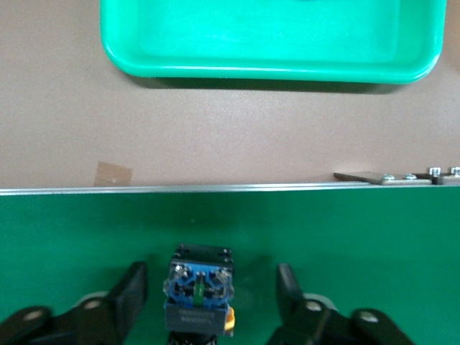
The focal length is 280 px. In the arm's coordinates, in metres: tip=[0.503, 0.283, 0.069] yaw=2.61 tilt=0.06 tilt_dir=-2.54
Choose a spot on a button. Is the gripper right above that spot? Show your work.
Button: pixel (199, 284)
Spot straight below the gripper: (213, 274)
Offset right in the image ~ -0.006 m
Offset up in the image ~ 0.008 m (measured parallel to the ground, though from here the point appears below the landing spot)
Image right, in the arm's axes = (cos(yaw), sin(yaw)) = (cos(2.61), sin(2.61)) = (-0.862, 0.507)
Image up, in the arm's axes = (-sin(yaw), cos(yaw)) = (-0.507, -0.862)
Move = offset right * image right + offset up * image up = -0.006 * (-0.862, 0.507) + 0.008 * (-0.507, -0.862) = (0.001, -0.010) m
New position = tip + move = (0.503, 0.283) + (0.001, -0.010) = (0.504, 0.273) m
Distance to move = sqrt(0.001**2 + (-0.010)**2) = 0.010 m
Lined up (within 0.02 m)? 0.010 < 0.02, so yes
